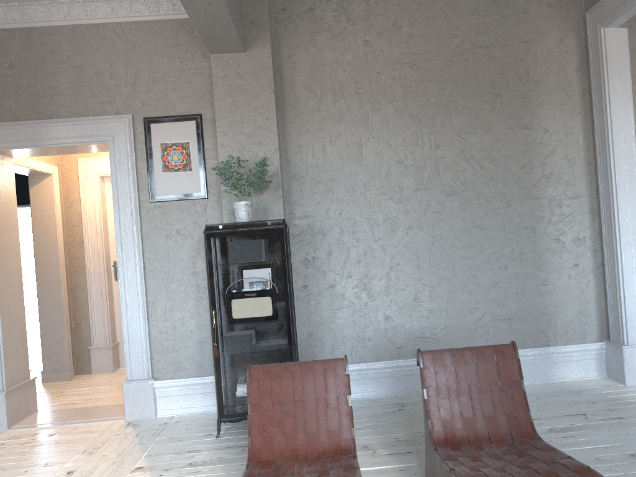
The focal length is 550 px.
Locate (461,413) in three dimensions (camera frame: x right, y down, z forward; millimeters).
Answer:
(574, 841, 2647)

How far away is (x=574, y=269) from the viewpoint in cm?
453

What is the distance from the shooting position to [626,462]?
2923 mm

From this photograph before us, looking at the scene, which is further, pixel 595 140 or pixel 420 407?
pixel 595 140

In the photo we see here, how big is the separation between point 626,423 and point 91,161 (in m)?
5.66

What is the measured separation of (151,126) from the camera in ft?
14.3

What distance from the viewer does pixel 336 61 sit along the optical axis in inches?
175

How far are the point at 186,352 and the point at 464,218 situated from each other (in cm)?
249

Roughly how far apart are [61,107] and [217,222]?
1522mm

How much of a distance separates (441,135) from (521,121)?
2.19ft

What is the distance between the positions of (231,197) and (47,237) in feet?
9.32

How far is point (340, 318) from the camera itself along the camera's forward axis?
4.44 meters

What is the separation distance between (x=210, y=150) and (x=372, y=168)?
1.31 metres

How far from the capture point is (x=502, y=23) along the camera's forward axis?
14.8ft

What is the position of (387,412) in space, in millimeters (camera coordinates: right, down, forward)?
(338, 1275, 4027)

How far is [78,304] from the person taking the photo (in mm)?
6109

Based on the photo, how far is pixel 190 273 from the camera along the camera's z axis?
4383 mm

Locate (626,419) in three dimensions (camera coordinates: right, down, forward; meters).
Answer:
(1.83, 1.16, 3.54)

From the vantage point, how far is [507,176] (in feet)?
14.8

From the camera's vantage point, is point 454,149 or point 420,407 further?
point 454,149
